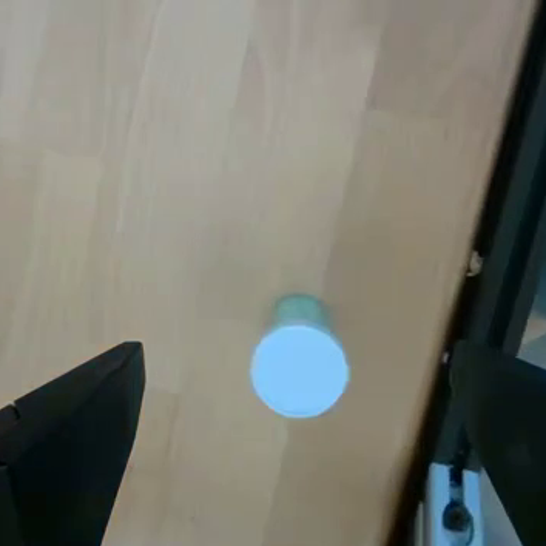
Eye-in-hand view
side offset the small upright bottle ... right by 0.4 cm
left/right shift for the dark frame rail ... right by 8.8 cm
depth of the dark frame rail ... 18.3 cm
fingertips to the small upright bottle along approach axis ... 2.3 cm
